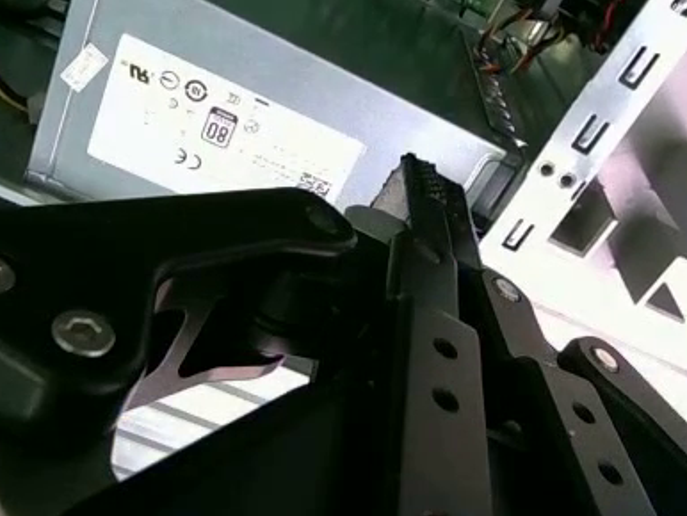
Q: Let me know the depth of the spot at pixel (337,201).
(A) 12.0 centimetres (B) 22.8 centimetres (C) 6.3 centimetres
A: (B) 22.8 centimetres
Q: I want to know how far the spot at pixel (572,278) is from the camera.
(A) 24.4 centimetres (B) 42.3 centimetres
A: (B) 42.3 centimetres
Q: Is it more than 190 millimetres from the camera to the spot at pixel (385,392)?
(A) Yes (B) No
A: (B) No
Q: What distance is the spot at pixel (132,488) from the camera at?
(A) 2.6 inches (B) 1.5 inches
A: (A) 2.6 inches
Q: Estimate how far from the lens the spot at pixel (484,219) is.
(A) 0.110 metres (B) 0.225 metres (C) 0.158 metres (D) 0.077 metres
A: (B) 0.225 metres
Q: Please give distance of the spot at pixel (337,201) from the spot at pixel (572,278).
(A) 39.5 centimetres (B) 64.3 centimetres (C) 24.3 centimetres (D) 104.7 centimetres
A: (C) 24.3 centimetres
